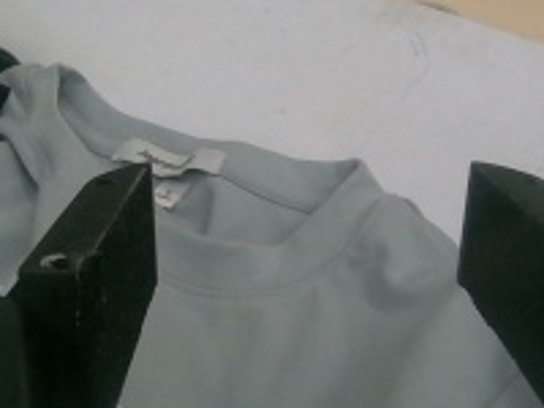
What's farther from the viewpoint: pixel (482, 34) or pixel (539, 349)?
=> pixel (482, 34)
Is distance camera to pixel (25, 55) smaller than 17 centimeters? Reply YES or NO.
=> NO
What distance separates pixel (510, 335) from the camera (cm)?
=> approx. 9.0 centimeters
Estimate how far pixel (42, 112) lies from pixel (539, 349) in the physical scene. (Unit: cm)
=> approx. 23.0 centimeters
